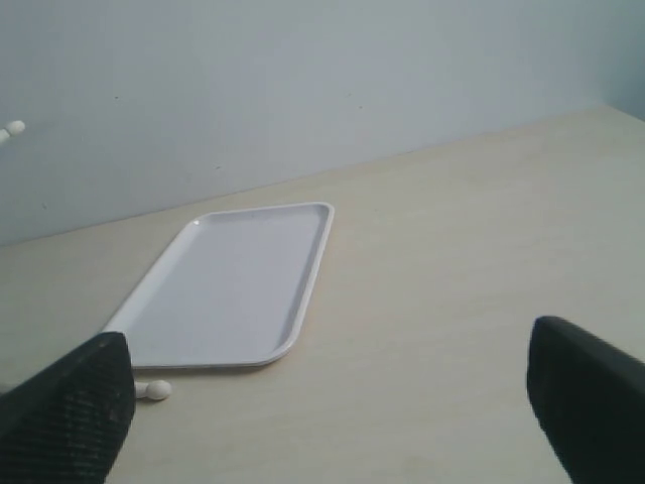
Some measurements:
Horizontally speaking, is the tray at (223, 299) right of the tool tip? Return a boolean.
false
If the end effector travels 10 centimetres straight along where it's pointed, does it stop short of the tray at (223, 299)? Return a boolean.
true
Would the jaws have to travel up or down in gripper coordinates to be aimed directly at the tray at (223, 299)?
down
